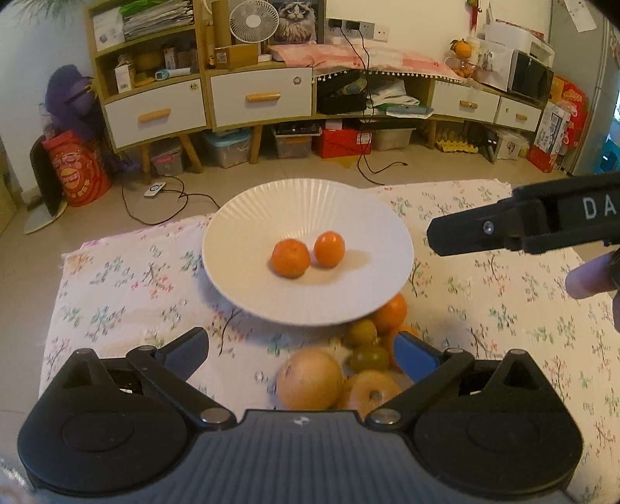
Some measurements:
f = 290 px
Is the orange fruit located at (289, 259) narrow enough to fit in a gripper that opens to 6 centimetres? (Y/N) Y
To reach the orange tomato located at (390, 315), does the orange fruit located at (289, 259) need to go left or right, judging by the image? right
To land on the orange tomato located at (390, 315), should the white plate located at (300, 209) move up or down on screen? down
